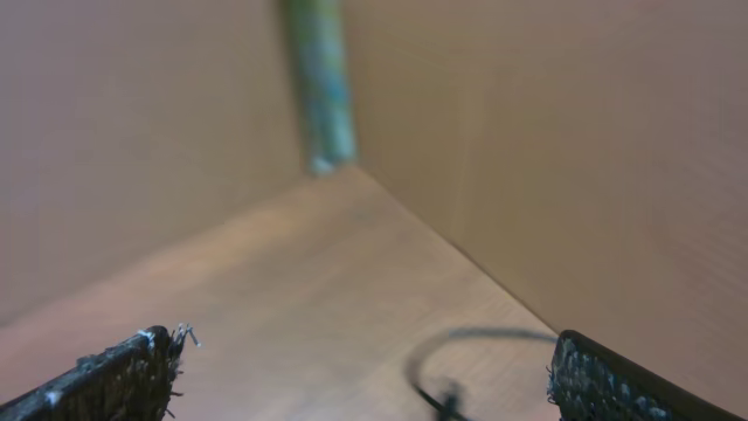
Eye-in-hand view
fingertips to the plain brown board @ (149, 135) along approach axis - 31.1 cm
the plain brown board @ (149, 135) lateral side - left
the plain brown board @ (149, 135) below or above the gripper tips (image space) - above
